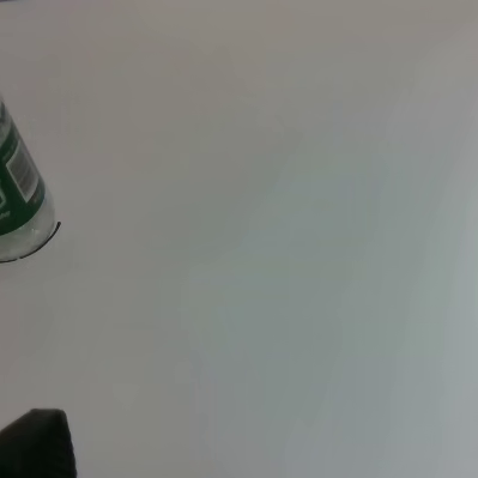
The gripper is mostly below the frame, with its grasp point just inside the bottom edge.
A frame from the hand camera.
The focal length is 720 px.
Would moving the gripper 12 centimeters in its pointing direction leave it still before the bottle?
Yes.
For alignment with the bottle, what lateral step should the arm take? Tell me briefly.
Roughly 18.7 centimeters left.
